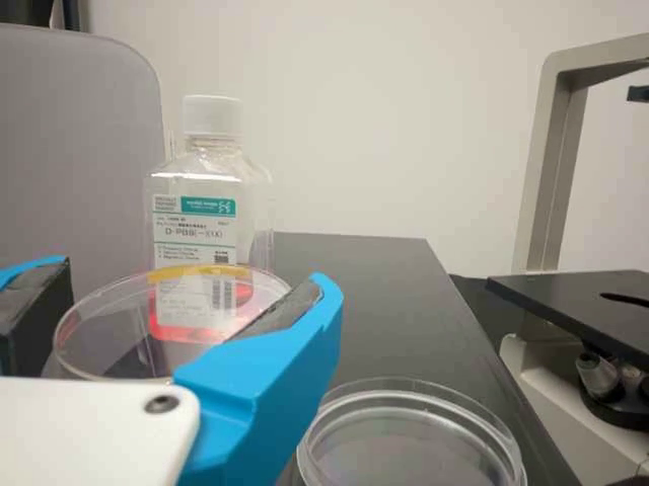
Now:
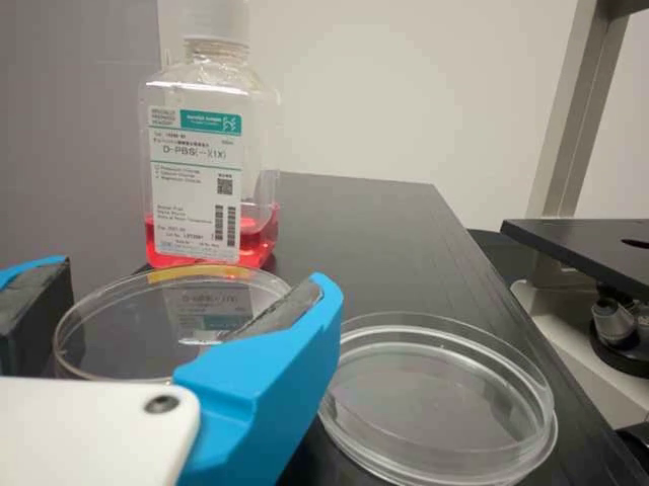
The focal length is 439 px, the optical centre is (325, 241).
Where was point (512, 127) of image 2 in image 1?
[499, 180]
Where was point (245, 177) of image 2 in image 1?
[239, 253]
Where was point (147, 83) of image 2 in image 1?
[152, 174]
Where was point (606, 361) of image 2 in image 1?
[596, 414]
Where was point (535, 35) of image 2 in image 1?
[513, 97]
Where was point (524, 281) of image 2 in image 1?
[513, 335]
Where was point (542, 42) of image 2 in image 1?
[519, 102]
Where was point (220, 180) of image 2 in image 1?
[217, 257]
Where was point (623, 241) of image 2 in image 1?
[601, 295]
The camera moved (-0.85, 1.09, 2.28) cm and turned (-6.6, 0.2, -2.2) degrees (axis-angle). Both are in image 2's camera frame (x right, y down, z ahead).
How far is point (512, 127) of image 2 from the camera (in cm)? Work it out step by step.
Same point in image 1: (499, 180)
Lens distortion: small
Without the rotation = (499, 180) rotated by (6.6, -0.2, 2.2) degrees = (504, 134)
Disparity in x = 504 − 512 = -8 px, too small to triangulate
Depth ≈ 99.3 cm
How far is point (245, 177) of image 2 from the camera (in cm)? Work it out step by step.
Same point in image 1: (239, 253)
Lens distortion: small
Without the rotation = (239, 253) rotated by (6.6, -0.2, 2.2) degrees = (238, 199)
Disparity in y = 199 − 177 = 22 px
Pixels from centre = 199 − 241 = -42 px
Depth = (focal length × move down − pixels from centre × move ahead) / disparity = (439 × 1.09 − (-42) × 2.28) / 22 = (478.51 − (-95.76)) / 22 = 574.27 / 22 = 26.1 cm
